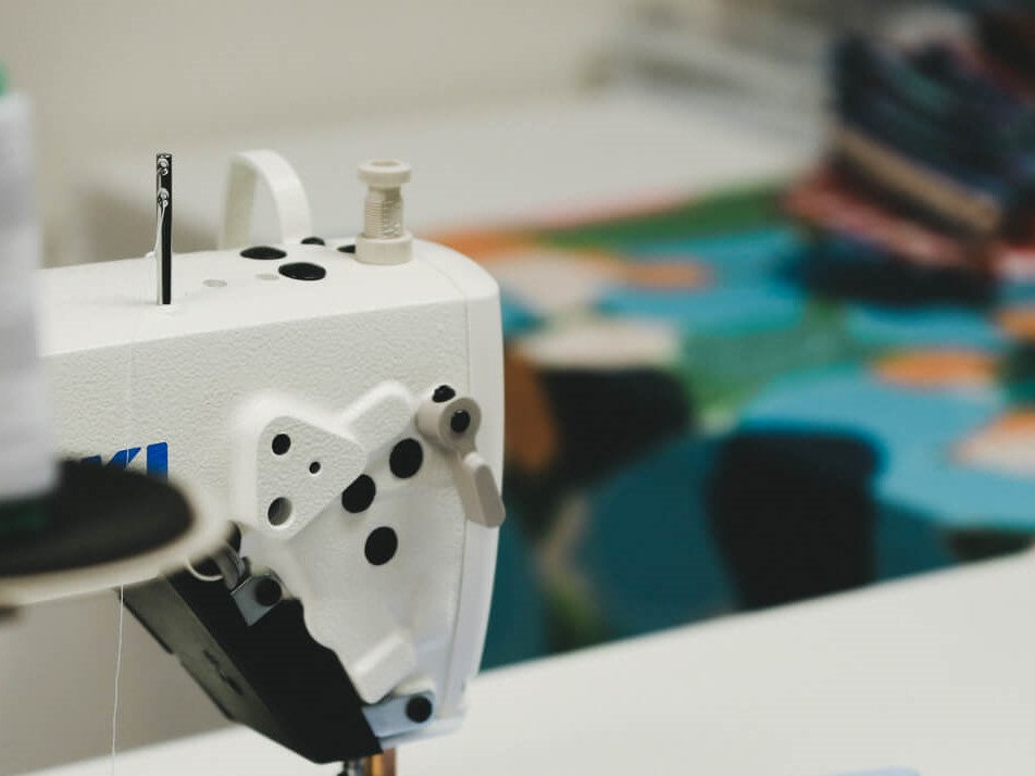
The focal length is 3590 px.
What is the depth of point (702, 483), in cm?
189.2
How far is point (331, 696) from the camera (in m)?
1.335
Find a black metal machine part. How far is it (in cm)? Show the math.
Position in the image: (257, 664)
Edges: (147, 583), (376, 751)
Apparent span = sqrt((376 - 147)^2 + (751 - 583)^2) = 284 px
Actual span: about 10.5 cm
Distance from the camera = focal length * actual span / apparent span = 3590 * 10.5 / 284 = 132.7 cm
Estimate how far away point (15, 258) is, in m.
0.968
